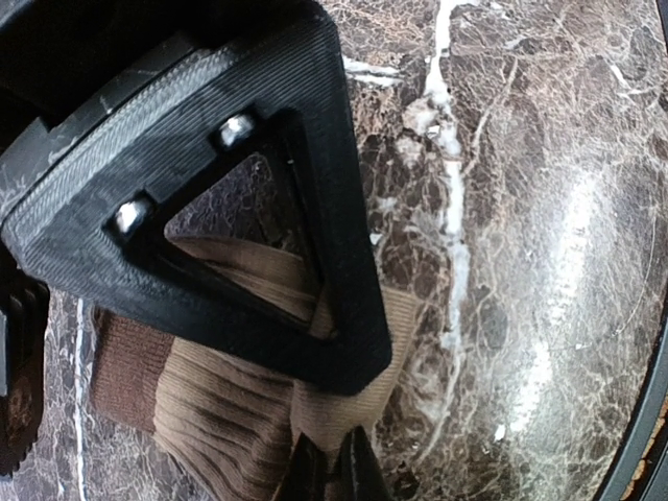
lateral gap from the gripper to the brown cuff near (133, 352) ... 7.7 cm to the left
TCP approach offset of the brown cuff near (133, 352) ... 3.2 cm
